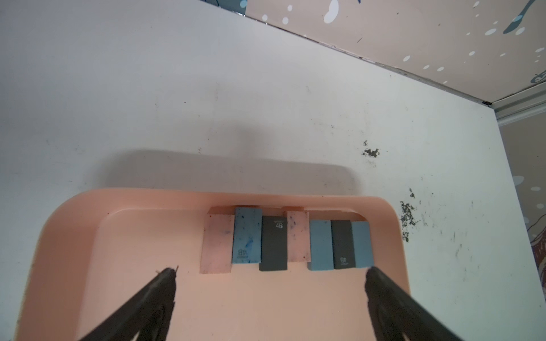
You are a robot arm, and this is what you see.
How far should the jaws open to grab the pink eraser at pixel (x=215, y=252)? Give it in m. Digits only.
0.024
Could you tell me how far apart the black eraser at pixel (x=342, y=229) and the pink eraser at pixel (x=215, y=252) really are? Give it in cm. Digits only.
12.8
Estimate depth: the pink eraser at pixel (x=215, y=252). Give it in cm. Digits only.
15.8
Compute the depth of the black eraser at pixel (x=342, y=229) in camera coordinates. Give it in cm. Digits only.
20.1
